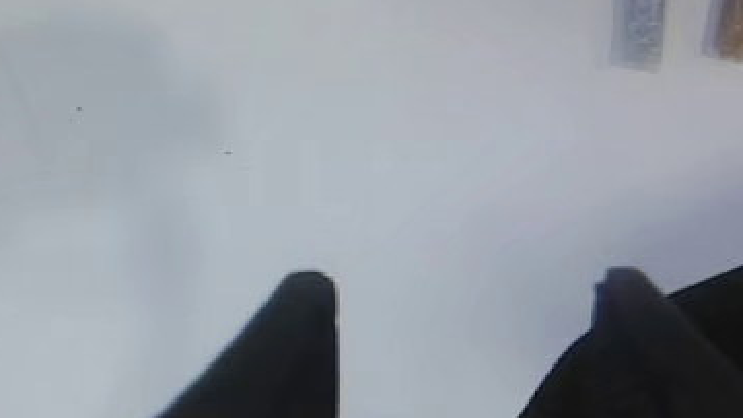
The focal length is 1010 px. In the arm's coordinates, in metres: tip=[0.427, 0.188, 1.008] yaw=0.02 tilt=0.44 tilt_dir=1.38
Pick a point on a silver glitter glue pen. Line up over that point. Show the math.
Silver glitter glue pen: pixel (641, 13)
Spot straight below the gripper: (389, 206)
Gap right in the image ≈ 0.089 m
Gap up in the image ≈ 0.070 m
Image right, in the arm's axes = (cos(yaw), sin(yaw)) = (cos(0.02), sin(0.02)) = (1.000, 0.020)
Image up, in the arm's axes = (-sin(yaw), cos(yaw)) = (-0.020, 1.000)
Move = gap right × image right + gap up × image up = 0.089 × (1.000, 0.020) + 0.070 × (-0.020, 1.000) = (0.088, 0.072) m
Target = tip + move = (0.427, 0.188) + (0.088, 0.072) = (0.515, 0.260) m
Distance to move = √(0.088² + 0.072²) = 0.114 m
Already lined up (within 0.02 m)? 0.114 ≥ 0.02, so no
